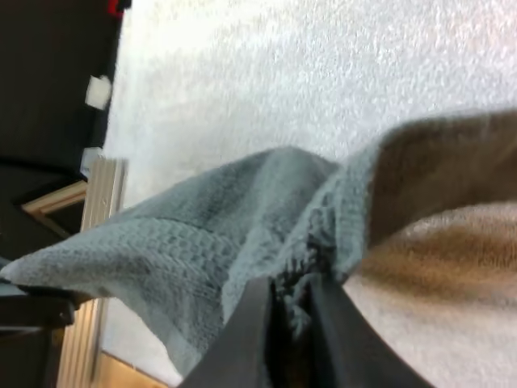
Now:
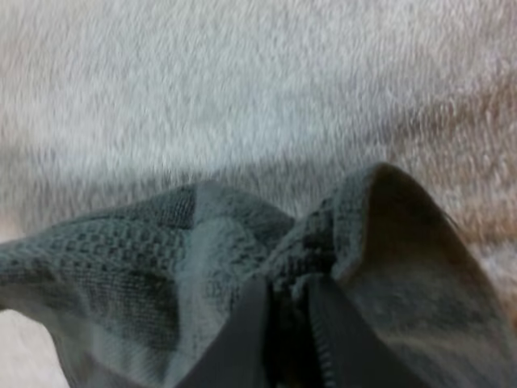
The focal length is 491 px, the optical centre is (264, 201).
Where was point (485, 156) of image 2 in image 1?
out of view
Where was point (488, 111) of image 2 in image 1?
out of view
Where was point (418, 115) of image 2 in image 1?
out of view
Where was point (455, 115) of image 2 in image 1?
out of view
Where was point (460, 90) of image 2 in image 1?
out of view
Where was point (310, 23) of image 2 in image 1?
out of view
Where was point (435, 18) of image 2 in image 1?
out of view
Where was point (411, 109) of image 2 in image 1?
out of view
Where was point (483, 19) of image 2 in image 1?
out of view
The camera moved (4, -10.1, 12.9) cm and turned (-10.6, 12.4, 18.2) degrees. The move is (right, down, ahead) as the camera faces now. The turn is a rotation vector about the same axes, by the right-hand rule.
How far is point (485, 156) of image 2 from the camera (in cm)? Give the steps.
Match in image 1: out of view, so can't triangulate
Estimated depth: about 18.3 cm
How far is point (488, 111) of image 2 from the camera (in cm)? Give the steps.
Match in image 1: out of view, so can't triangulate
Estimated depth: about 18.1 cm
